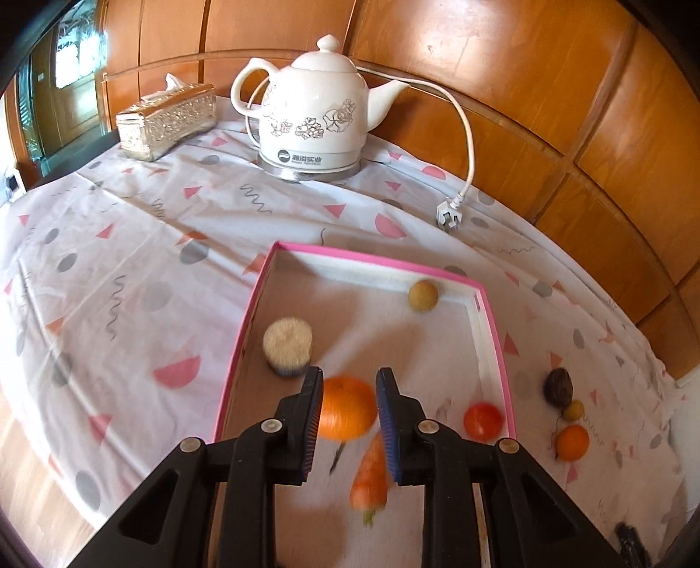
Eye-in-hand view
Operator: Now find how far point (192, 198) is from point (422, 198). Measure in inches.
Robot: Somewhere around 11.9 in.
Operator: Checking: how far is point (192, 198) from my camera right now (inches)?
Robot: Somewhere near 10.4 in.
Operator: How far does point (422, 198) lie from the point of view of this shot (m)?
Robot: Around 0.347 m.
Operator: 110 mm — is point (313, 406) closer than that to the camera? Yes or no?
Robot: Yes
